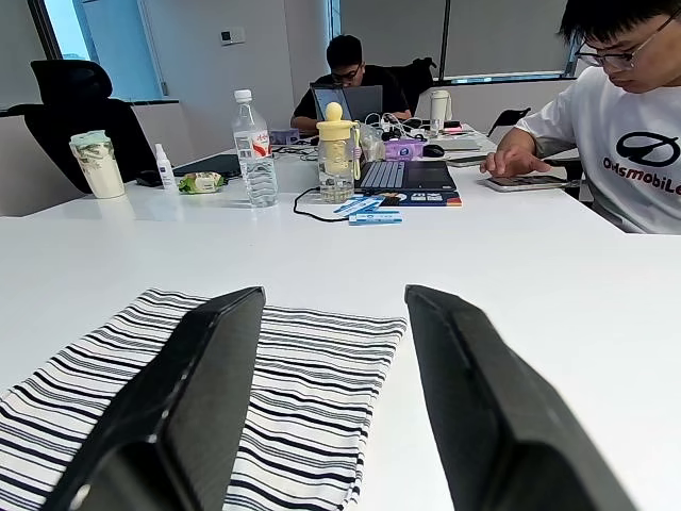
Prompt: From the surface at 493,168, how far is the surface at 649,21 (inches)?
Response: 14.3

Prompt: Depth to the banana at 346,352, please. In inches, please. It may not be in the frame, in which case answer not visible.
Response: not visible

Prompt: From this vantage point, how far off is the surface at 312,214 (inches)?
Response: 26.1

